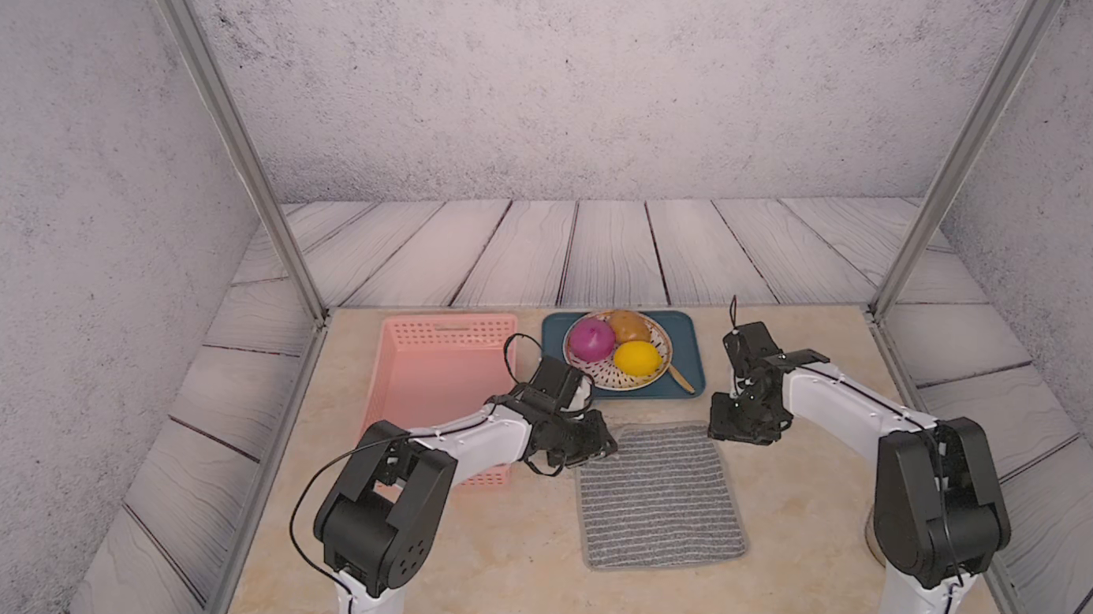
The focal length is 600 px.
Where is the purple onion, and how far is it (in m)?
(591, 340), 1.095 m
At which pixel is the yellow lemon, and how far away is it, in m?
(634, 358), 1.100 m
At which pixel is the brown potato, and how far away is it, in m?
(629, 325), 1.138 m
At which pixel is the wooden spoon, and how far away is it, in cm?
(674, 373), 112.5 cm
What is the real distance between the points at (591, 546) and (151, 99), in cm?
86.9
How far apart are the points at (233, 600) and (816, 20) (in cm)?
118.8
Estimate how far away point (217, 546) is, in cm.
92.8
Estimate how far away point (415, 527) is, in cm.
51.9
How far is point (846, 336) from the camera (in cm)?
121.1
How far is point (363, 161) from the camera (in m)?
1.02
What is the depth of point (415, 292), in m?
1.25
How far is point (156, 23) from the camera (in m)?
0.81
